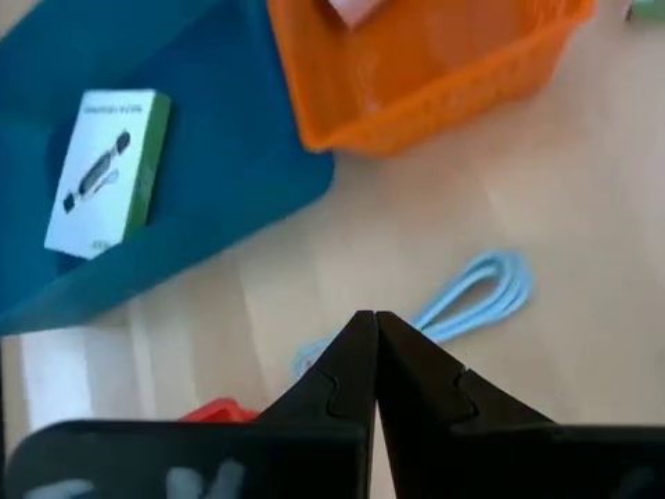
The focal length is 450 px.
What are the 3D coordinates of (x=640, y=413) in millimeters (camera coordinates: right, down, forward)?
(114, 61, 162)

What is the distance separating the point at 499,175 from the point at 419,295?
0.066 meters

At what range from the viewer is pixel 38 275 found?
313 millimetres

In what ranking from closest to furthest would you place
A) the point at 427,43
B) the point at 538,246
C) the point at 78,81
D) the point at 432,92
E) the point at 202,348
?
the point at 432,92 → the point at 538,246 → the point at 427,43 → the point at 202,348 → the point at 78,81

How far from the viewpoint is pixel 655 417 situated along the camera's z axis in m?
0.160

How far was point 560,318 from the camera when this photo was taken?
0.592ft

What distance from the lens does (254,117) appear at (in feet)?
0.906

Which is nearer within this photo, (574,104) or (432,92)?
(432,92)

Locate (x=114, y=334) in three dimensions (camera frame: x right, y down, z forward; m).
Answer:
(-0.149, 0.058, 0.306)

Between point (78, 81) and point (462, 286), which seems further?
point (78, 81)

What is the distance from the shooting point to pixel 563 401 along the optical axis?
0.175 meters

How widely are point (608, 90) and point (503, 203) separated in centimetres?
6.2

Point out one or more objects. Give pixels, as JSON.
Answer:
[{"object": "light blue coiled cable", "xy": [478, 297]}]

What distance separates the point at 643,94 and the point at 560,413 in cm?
13.2

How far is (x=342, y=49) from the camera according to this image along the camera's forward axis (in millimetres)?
240

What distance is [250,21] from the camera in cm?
28.4

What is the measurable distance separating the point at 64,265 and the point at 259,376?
7.32 inches

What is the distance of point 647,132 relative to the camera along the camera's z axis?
0.578ft
